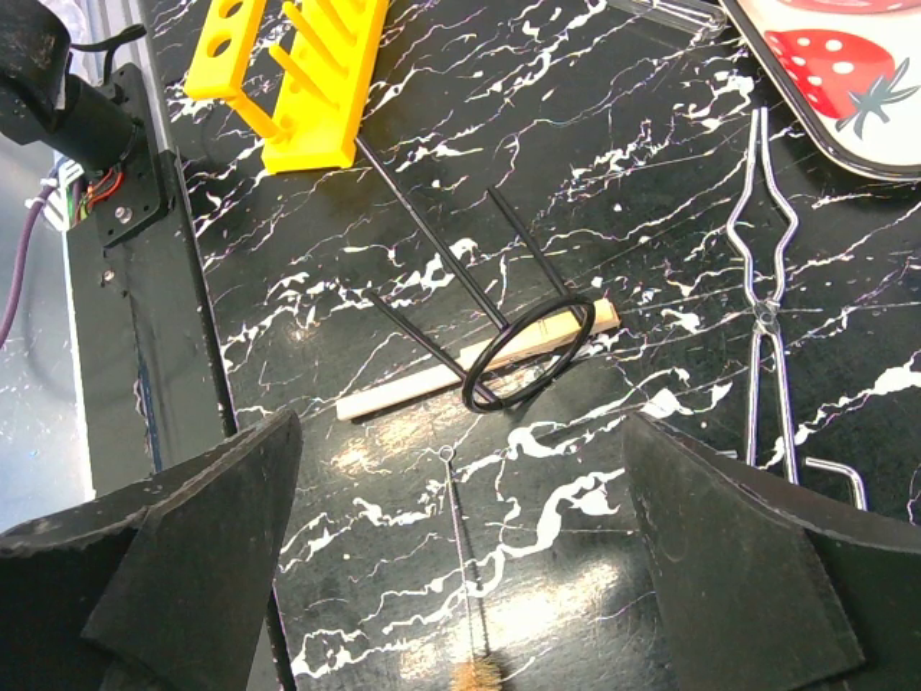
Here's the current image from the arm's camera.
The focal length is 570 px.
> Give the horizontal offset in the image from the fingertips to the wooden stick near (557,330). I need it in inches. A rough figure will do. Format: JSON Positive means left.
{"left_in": -2}
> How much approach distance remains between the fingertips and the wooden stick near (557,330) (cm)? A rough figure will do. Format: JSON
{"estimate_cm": 13}
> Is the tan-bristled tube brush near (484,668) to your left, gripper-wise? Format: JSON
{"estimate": false}
